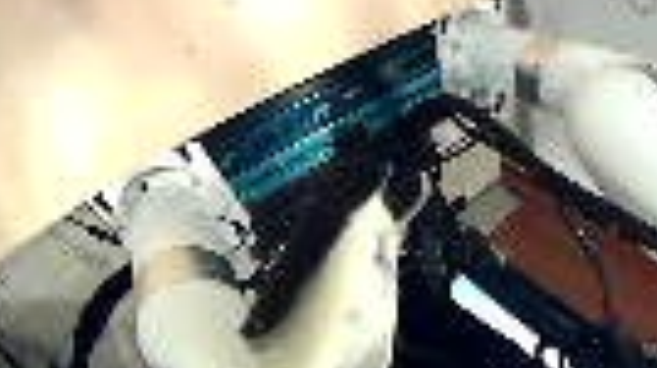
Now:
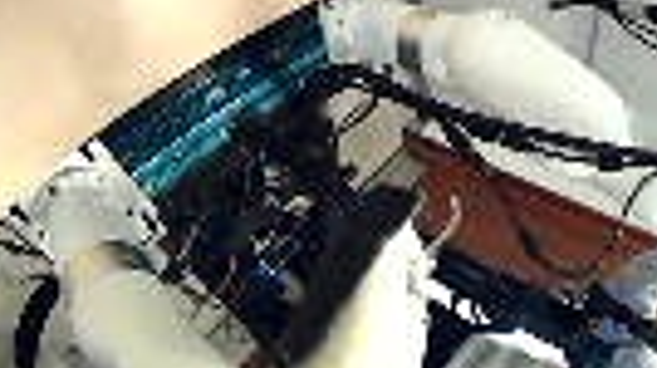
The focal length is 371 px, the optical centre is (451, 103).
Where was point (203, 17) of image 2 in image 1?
[314, 26]
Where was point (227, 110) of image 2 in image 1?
[334, 126]
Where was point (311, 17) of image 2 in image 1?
[426, 40]
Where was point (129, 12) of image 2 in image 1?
[240, 15]
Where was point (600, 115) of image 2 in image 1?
moved
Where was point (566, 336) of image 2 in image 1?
out of view
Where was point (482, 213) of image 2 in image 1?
[578, 257]
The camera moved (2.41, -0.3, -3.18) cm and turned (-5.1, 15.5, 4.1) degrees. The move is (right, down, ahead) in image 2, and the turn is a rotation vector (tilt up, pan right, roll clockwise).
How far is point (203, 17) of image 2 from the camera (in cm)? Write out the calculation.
Match in image 1: (314, 26)
Lens distortion: too large to triangulate
Depth by eye ≈ 32.7 cm
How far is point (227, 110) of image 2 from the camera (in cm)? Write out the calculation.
Match in image 1: (334, 126)
Lens distortion: too large to triangulate
Depth by eye ≈ 43.2 cm
